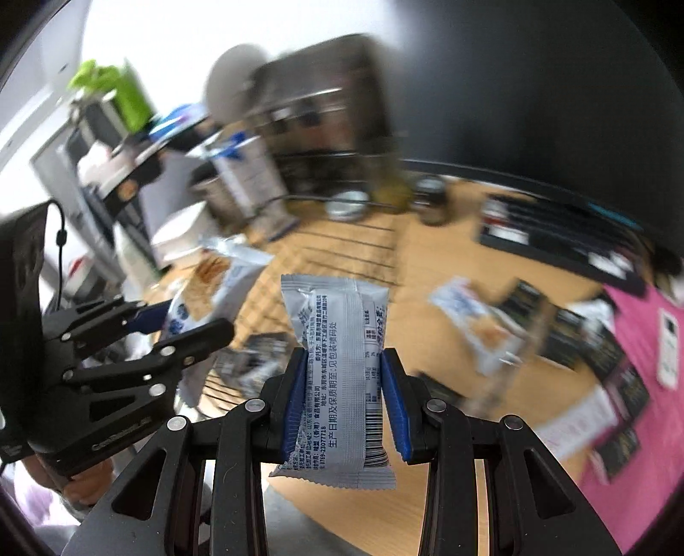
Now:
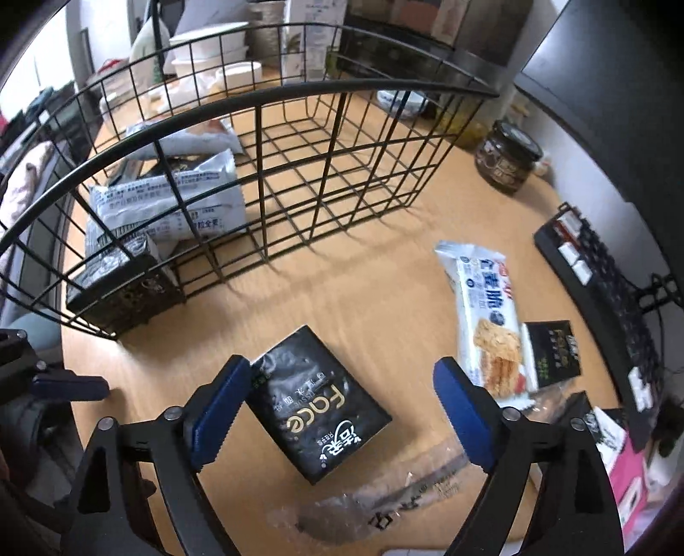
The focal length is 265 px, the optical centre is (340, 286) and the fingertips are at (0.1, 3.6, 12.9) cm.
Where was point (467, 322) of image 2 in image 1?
[464, 328]
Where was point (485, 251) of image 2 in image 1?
[454, 286]
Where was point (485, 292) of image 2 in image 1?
[466, 308]
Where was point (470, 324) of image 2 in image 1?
[466, 327]
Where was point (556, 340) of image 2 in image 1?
[515, 296]
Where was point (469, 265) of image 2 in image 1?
[451, 302]
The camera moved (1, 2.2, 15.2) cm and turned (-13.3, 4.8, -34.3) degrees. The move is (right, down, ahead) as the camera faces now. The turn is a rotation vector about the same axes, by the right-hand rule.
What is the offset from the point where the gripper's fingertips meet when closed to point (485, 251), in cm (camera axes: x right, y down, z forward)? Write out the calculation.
Match in image 1: (454, 286)
Lens distortion: too large to triangulate
Depth ≈ 16.0 cm
Right of the camera ≈ 9.9 cm
Down from the camera ≈ -2.4 cm
From the fingertips = (right, down, depth) − fingertips = (9.9, -2.4, 16.0) − (0.1, 3.6, 12.9) = (9.8, -6.0, 3.1) cm
Between the fingers? no
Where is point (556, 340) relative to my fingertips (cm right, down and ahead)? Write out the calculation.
Match in image 1: (515, 296)
Lens distortion: too large to triangulate
Depth ≈ 13.8 cm
Right of the camera ≈ 15.3 cm
Down from the camera ≈ 3.8 cm
From the fingertips = (right, down, depth) − fingertips = (15.3, 3.8, 13.8) − (0.1, 3.6, 12.9) = (15.2, 0.2, 0.9) cm
Between the fingers? no
